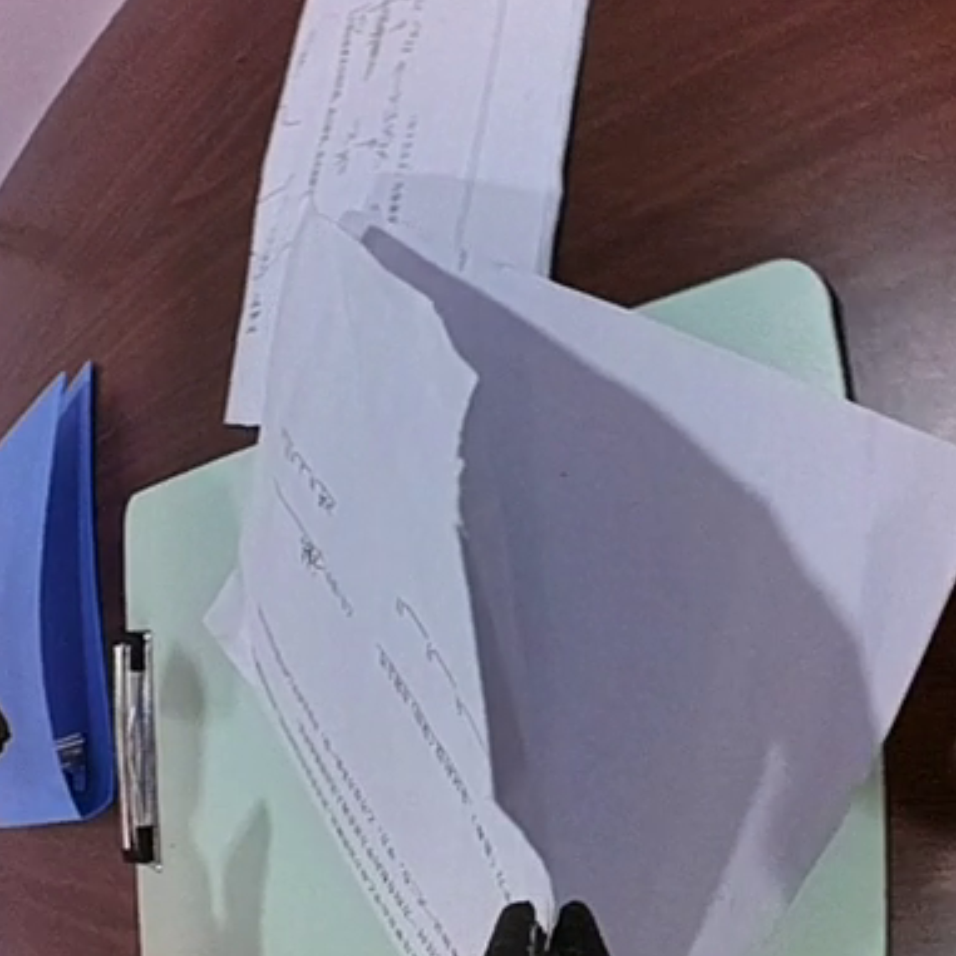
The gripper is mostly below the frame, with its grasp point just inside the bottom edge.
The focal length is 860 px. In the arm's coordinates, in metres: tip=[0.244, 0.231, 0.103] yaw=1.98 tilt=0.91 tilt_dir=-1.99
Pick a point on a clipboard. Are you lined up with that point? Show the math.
Clipboard: at (264, 942)
Going straight down, the gripper lands at: (781, 837)
Offset right in the image ≈ -0.186 m
Offset up in the image ≈ -0.063 m
Image right, in the arm's axes = (cos(yaw), sin(yaw)) = (cos(1.98), sin(1.98)) = (-0.398, 0.917)
Image up, in the arm's axes = (-sin(yaw), cos(yaw)) = (-0.917, -0.398)
Move = offset right · image right + offset up · image up = -0.186 · (-0.398, 0.917) + (-0.063) · (-0.917, -0.398) = (0.132, -0.145) m
Goal = tip + move = (0.244, 0.231) + (0.132, -0.145) = (0.376, 0.086) m
Distance to move = √(0.132² + (-0.145)²) = 0.196 m
Lined up (within 0.02 m)? 0.196 ≥ 0.02, so no
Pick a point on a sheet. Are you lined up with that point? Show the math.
Sheet: at (425, 101)
Going straight down, the gripper lands at: (781, 837)
Offset right in the image ≈ -0.102 m
Offset up in the image ≈ 0.203 m
Image right, in the arm's axes = (cos(yaw), sin(yaw)) = (cos(1.98), sin(1.98)) = (-0.398, 0.917)
Image up, in the arm's axes = (-sin(yaw), cos(yaw)) = (-0.917, -0.398)
Move = offset right · image right + offset up · image up = -0.102 · (-0.398, 0.917) + 0.203 · (-0.917, -0.398) = (-0.146, -0.174) m
Goal = tip + move = (0.244, 0.231) + (-0.146, -0.174) = (0.098, 0.057) m
Distance to move = √((-0.146)² + (-0.174)²) = 0.227 m
Lined up (within 0.02 m)? 0.227 ≥ 0.02, so no
